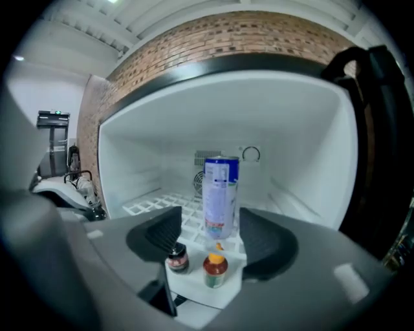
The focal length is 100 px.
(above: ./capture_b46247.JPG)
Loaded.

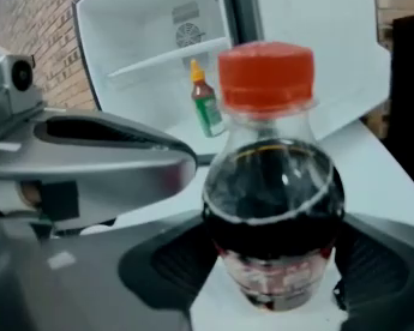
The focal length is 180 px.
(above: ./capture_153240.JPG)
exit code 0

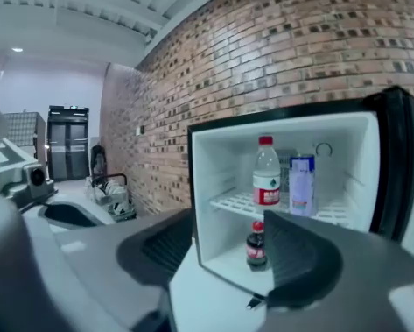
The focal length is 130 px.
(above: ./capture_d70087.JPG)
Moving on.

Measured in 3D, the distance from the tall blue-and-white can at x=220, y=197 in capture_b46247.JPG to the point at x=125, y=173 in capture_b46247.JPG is 0.25 m.
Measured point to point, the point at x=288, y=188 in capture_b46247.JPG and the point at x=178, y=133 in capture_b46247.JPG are 0.24 m apart.
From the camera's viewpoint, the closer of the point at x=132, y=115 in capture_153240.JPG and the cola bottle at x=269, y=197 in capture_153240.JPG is the cola bottle at x=269, y=197 in capture_153240.JPG.
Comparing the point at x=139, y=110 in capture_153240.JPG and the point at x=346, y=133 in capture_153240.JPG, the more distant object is the point at x=139, y=110 in capture_153240.JPG.
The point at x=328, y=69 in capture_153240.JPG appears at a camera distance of 0.25 m.
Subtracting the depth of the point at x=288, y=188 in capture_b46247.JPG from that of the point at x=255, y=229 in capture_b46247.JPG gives -0.07 m.
